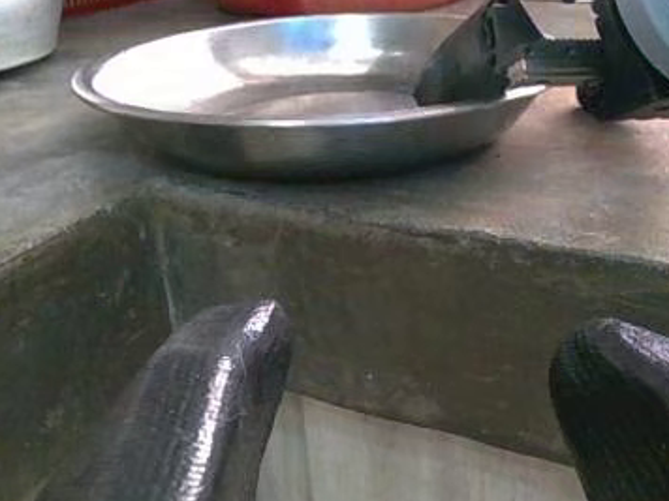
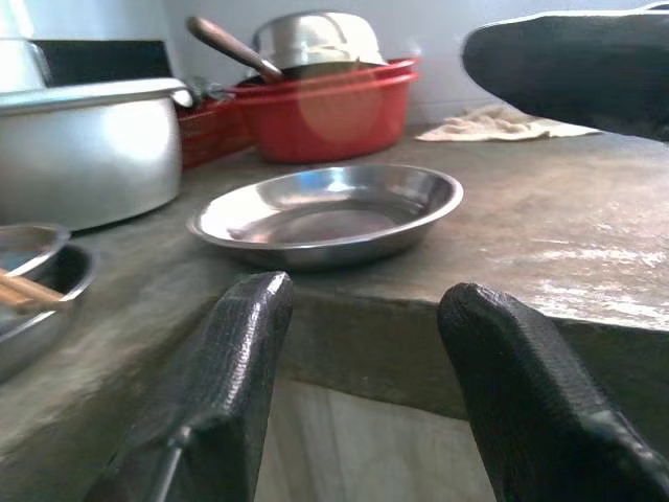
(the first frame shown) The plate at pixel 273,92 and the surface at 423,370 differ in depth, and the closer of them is the surface at 423,370.
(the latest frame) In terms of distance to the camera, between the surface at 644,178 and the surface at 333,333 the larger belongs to the surface at 644,178.
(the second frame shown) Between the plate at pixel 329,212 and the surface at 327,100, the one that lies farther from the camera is the surface at 327,100.
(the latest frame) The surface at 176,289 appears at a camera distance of 10 in.
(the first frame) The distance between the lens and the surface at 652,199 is 9 in.
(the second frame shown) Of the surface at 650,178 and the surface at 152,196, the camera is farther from the surface at 152,196.
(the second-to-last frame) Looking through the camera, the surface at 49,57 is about 19 in away.
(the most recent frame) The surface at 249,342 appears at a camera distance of 3 in.
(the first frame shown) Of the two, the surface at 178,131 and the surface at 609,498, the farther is the surface at 178,131.
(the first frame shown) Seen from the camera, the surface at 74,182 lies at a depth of 11 in.
